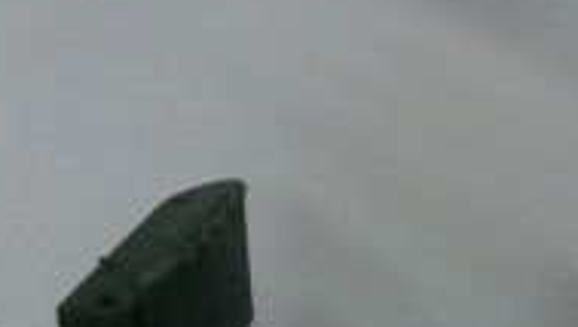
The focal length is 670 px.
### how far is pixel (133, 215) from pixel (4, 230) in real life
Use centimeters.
2.3

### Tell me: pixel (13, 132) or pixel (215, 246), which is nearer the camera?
pixel (215, 246)

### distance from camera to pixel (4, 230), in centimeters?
13.4

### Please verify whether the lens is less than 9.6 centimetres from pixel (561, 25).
no

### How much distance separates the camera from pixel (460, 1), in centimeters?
15.0

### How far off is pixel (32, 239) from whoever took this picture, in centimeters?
13.2

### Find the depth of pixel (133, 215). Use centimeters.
13.2

